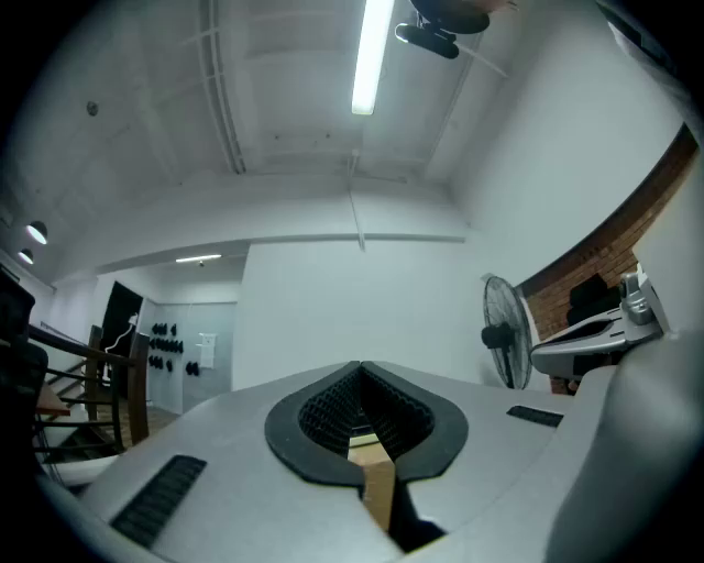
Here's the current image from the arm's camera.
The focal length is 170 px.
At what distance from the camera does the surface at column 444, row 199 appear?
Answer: about 181 cm
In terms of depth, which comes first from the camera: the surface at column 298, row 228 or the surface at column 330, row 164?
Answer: the surface at column 298, row 228
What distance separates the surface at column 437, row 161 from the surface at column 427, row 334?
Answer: about 195 cm
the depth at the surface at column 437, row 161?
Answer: about 161 cm
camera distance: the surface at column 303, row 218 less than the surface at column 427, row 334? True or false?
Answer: false
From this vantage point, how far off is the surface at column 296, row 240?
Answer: about 134 cm
